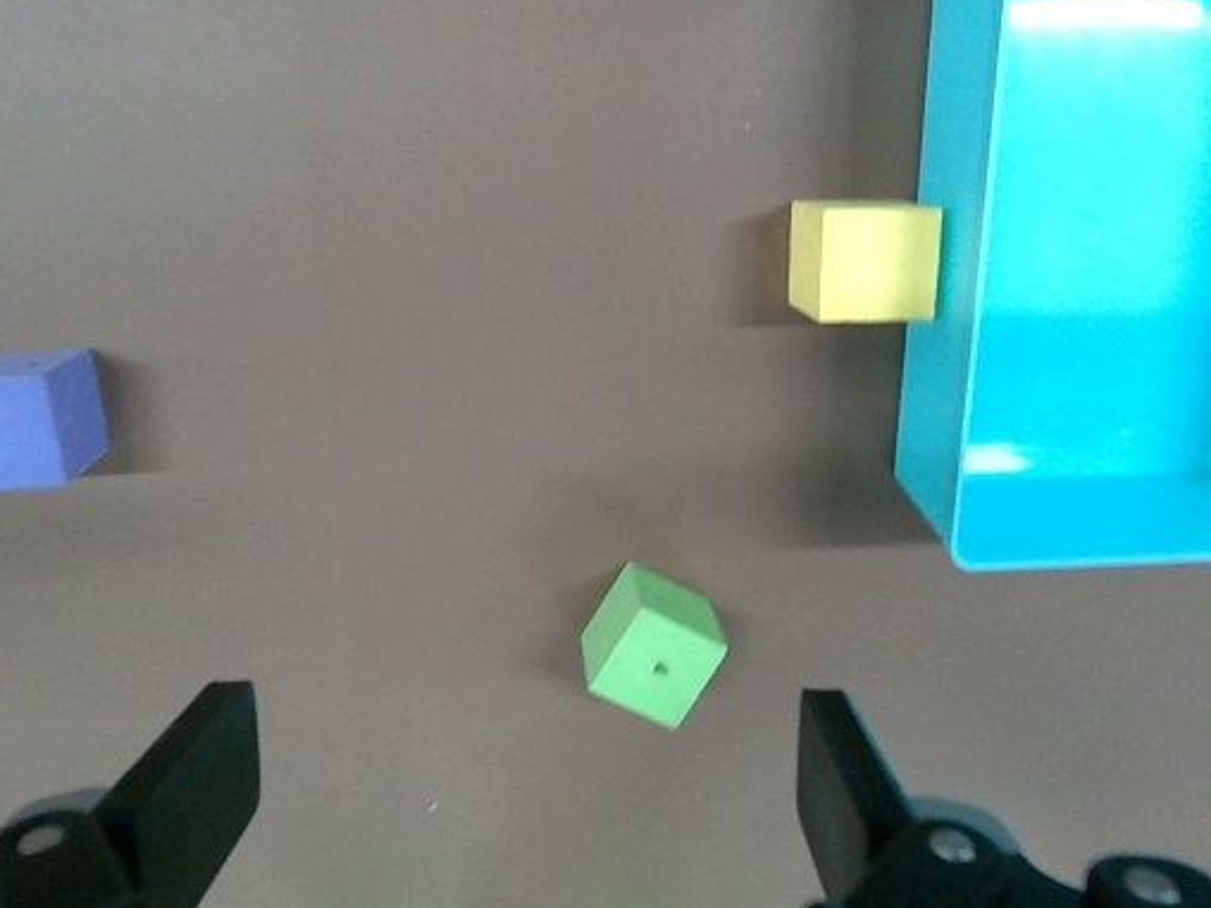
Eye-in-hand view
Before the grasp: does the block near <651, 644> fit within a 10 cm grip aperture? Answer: Yep.
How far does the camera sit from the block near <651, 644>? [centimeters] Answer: 51.8 cm.
